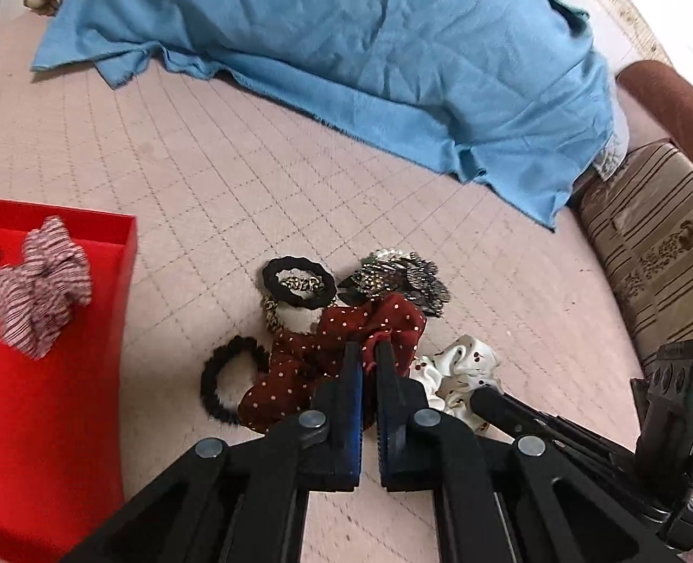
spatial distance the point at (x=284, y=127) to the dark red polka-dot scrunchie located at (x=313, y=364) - 31 cm
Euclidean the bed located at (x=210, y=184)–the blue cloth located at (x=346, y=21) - 28 cm
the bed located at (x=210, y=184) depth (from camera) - 28 cm
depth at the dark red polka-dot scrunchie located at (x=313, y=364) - 16 cm
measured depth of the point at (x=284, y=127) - 37 cm
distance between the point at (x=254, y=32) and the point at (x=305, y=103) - 13 cm
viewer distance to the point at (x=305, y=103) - 40 cm
